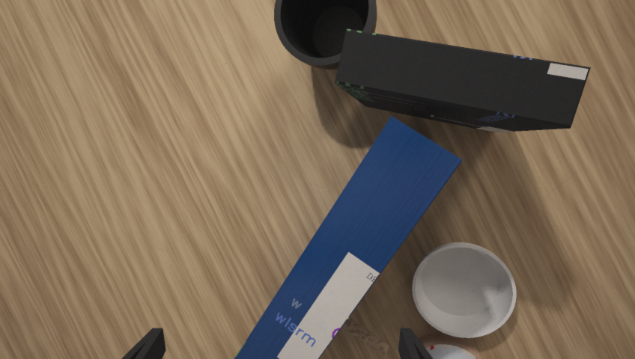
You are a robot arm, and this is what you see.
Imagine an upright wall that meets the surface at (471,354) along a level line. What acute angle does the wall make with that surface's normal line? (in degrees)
89 deg
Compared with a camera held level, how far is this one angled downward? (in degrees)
75 deg
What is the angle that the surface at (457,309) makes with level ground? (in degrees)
0 deg
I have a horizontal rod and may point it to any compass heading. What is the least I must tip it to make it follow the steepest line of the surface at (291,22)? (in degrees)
83 deg
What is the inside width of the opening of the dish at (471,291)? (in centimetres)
5.5 cm
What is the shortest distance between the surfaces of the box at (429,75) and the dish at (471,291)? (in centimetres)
6.7 cm
